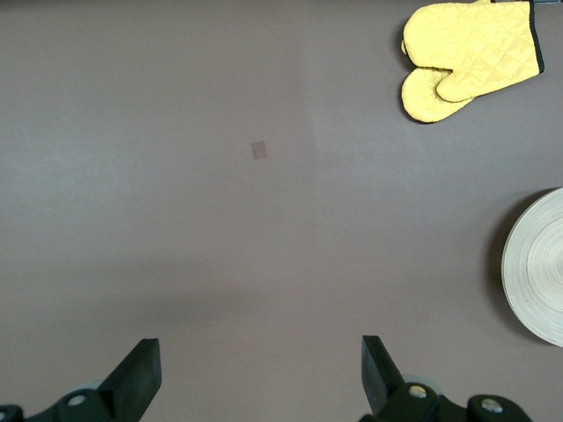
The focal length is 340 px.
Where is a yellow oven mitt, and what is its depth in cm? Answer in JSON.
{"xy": [467, 56], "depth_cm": 58.0}
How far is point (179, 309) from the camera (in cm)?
62.5
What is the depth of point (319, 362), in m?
0.634
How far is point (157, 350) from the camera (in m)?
0.160
